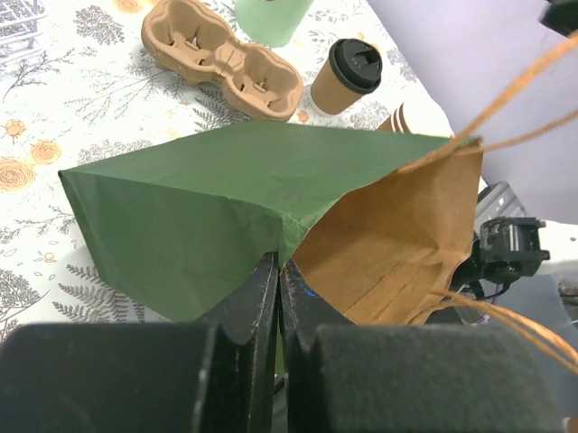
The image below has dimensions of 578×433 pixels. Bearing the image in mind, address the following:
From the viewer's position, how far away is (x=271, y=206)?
132 mm

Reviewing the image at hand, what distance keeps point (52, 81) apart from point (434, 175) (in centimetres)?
42.5

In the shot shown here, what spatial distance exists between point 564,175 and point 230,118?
64.1cm

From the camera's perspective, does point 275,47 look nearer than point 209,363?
No

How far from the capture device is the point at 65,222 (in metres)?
0.365

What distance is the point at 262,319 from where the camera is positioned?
80 millimetres

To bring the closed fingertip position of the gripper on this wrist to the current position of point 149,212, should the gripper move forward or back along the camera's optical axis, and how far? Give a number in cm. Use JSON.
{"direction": "forward", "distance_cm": 4.8}

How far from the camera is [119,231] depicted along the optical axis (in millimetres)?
237

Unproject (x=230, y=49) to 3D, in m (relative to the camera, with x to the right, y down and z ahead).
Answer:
(-0.066, -0.222, 0.457)

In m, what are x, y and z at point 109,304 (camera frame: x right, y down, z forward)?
(-0.176, 0.087, 0.360)

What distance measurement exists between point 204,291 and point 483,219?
655mm

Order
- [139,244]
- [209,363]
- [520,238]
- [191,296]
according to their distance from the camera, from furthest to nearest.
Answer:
[520,238] → [139,244] → [191,296] → [209,363]

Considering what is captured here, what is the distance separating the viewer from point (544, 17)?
215 millimetres

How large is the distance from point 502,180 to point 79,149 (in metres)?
0.795

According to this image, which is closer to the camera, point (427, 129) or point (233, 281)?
point (233, 281)

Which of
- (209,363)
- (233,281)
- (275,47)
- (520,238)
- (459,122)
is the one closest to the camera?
(209,363)

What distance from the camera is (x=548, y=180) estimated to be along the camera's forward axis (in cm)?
69.9

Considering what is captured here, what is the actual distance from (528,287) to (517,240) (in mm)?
299

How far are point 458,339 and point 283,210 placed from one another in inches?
3.83

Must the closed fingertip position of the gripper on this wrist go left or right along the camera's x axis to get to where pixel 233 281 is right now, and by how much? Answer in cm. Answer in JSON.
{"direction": "left", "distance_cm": 2.2}

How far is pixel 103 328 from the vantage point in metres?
0.033

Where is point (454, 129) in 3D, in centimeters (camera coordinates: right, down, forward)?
(38.0, -19.9, 77.4)

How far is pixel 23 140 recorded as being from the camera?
1.218ft

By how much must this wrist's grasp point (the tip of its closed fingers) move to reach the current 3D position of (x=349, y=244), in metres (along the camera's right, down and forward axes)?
(0.061, 0.003, 0.160)

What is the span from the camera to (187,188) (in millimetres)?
165

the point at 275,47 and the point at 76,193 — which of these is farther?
the point at 275,47

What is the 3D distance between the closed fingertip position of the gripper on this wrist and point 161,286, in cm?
11.5
